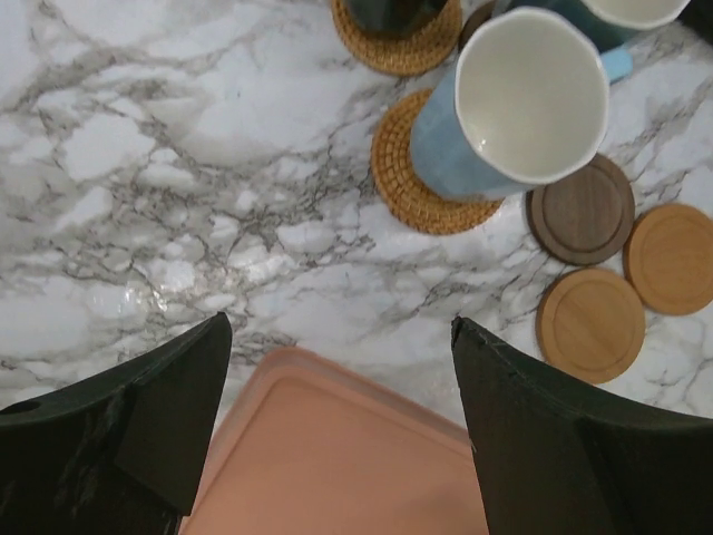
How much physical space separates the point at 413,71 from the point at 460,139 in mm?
138

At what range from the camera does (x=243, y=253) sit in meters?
0.30

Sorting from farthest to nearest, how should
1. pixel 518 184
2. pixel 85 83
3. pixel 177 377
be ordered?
1. pixel 85 83
2. pixel 518 184
3. pixel 177 377

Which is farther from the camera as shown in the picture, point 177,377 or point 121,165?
point 121,165

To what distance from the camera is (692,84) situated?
14.06 inches

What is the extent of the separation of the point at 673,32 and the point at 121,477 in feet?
1.55

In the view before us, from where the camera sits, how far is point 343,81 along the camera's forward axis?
1.027 ft

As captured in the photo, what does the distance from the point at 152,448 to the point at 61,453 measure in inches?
1.18

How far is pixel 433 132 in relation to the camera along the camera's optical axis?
0.765ft

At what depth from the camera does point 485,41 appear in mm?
205

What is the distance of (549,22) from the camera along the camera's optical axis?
0.687ft

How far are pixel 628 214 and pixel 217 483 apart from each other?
35.8 cm

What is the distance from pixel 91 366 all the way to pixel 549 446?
298mm

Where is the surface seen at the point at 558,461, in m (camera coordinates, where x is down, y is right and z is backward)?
(0.032, 0.034, -0.073)

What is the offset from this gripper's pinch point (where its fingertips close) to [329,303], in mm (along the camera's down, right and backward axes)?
(3, -15, -160)

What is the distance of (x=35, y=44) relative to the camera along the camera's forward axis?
28.3cm

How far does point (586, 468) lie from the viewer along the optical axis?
0.06 metres

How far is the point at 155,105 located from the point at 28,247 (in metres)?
0.12

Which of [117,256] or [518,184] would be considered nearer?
[518,184]

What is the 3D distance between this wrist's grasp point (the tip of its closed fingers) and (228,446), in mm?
160

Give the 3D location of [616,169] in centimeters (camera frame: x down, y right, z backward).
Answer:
(-8.0, 20.1, -33.8)

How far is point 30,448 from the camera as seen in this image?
60 millimetres

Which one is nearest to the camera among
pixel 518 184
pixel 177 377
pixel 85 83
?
pixel 177 377

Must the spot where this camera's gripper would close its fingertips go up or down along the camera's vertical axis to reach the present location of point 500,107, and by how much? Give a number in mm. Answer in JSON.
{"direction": "up", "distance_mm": 108}

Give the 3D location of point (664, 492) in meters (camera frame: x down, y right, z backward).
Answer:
(0.027, 0.037, -0.052)

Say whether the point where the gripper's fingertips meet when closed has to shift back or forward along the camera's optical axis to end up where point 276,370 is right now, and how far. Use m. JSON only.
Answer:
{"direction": "forward", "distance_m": 0.117}

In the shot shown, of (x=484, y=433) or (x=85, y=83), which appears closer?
(x=484, y=433)
